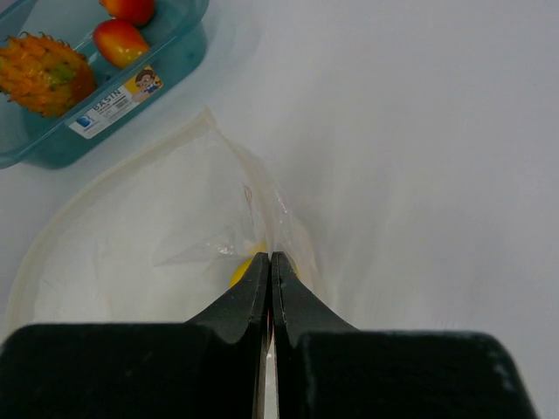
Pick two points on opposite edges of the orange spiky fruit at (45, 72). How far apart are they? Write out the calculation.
Real size ≈ 9.8 cm
Edge pixels: (27, 107), (62, 41)
Apparent size = √((62 - 27)² + (107 - 41)²) = 75 px
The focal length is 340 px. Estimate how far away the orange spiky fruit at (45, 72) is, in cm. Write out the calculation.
Depth = focal length · real size / apparent size = 340 · 9.8 / 75 = 44.4 cm
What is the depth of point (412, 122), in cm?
38.6
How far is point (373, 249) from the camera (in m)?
0.352
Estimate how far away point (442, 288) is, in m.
0.326
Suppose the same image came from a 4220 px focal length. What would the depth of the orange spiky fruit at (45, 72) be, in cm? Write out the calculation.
Depth = focal length · real size / apparent size = 4220 · 9.8 / 75 = 551.4 cm
